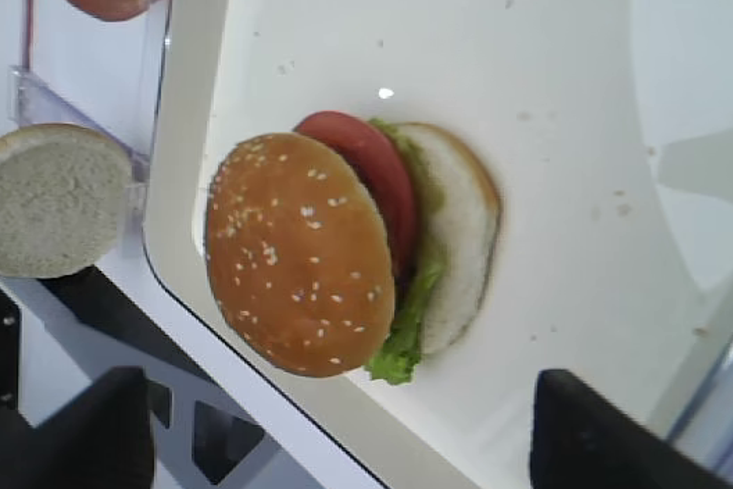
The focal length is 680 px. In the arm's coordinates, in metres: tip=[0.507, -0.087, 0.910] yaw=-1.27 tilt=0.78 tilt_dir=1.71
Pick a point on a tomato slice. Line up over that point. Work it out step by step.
Tomato slice: at (376, 163)
Where the gripper would land: (633, 263)
Gap right in the picture ≈ -0.072 m
Gap up in the picture ≈ 0.027 m
Picture right, in the arm's axes = (cos(yaw), sin(yaw)) = (cos(-1.27), sin(-1.27)) = (0.296, -0.955)
Picture up, in the arm's axes = (-sin(yaw), cos(yaw)) = (0.955, 0.296)
Move = gap right × picture right + gap up × picture up = -0.072 × (0.296, -0.955) + 0.027 × (0.955, 0.296) = (0.004, 0.077) m
Target = tip + move = (0.507, -0.087) + (0.004, 0.077) = (0.511, -0.010) m
Distance to move = √(0.004² + 0.077²) = 0.077 m
Lined up to begin with (within 0.02 m)? 0.077 ≥ 0.02, so no
